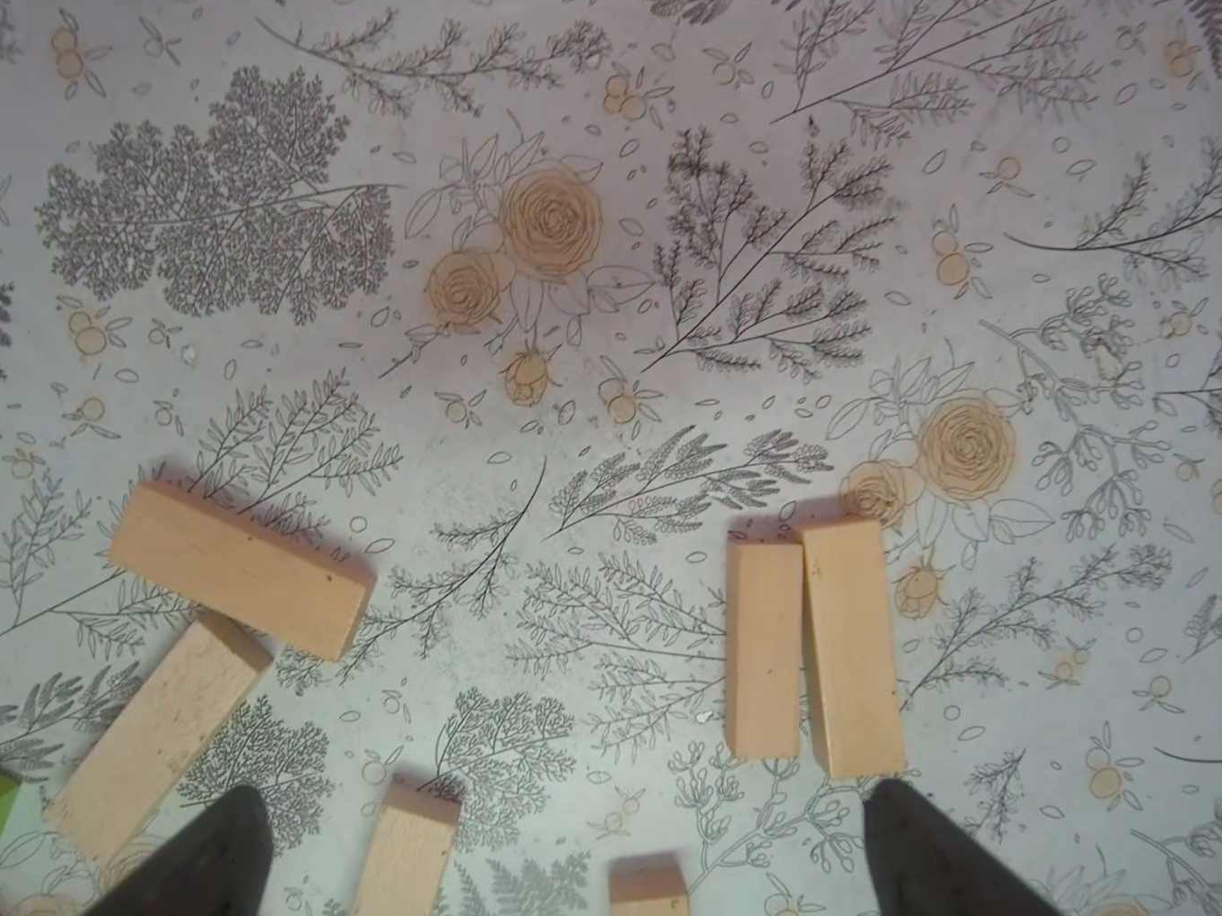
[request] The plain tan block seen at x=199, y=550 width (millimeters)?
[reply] 33 mm
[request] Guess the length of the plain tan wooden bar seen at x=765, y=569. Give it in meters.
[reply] 0.076 m
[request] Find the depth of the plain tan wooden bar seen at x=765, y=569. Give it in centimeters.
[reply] 22.6 cm
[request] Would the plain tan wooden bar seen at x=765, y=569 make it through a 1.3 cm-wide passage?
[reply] no
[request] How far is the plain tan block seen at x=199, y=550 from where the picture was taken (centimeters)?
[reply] 22.3 cm
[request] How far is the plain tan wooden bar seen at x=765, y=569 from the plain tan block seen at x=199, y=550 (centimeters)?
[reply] 20.9 cm
